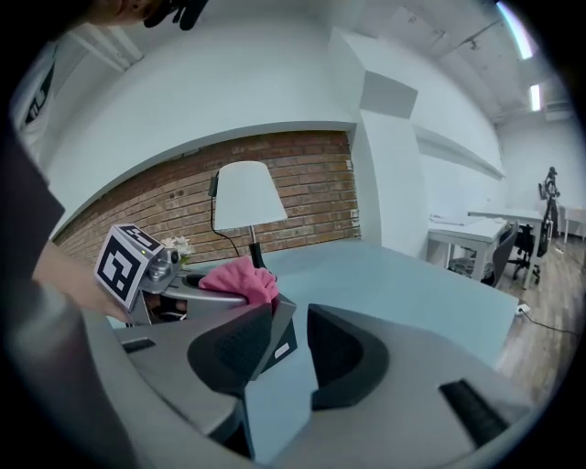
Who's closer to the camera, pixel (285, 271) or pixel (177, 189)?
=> pixel (285, 271)
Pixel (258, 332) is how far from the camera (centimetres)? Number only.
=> 8.3
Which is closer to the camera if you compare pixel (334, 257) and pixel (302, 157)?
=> pixel (334, 257)
